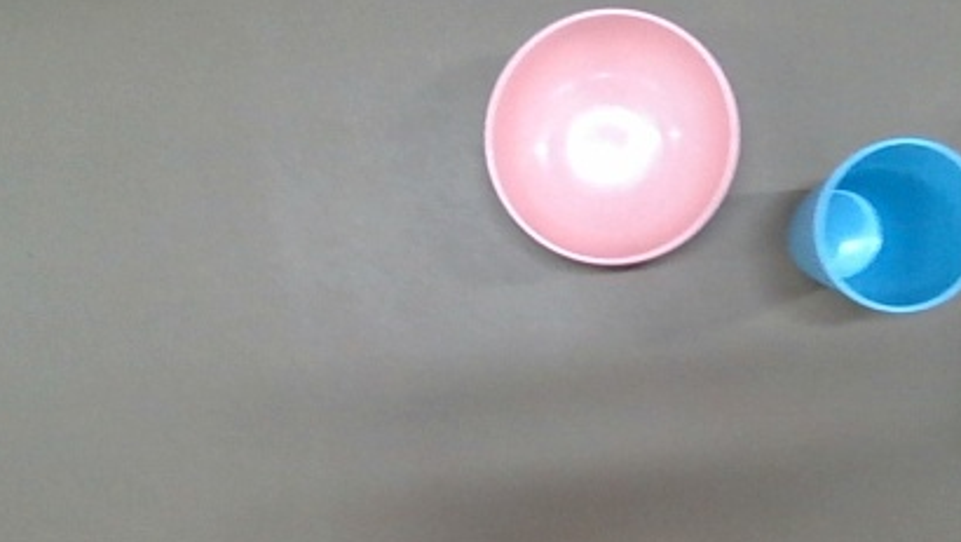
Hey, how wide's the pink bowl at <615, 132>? The estimated width of the pink bowl at <615, 132> is 138mm.
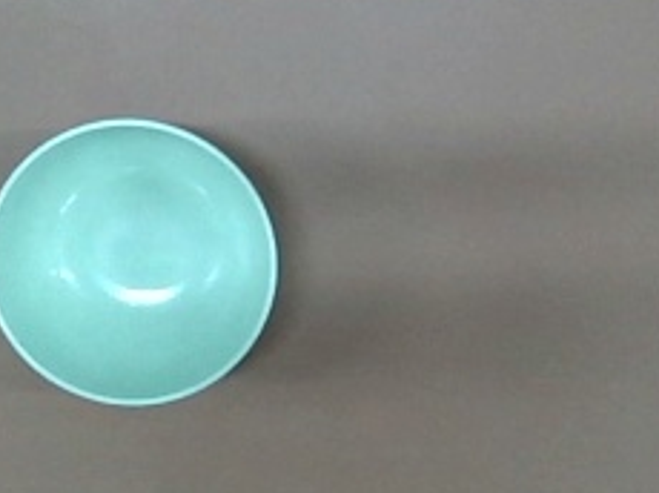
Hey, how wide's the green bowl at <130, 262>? The estimated width of the green bowl at <130, 262> is 136mm.
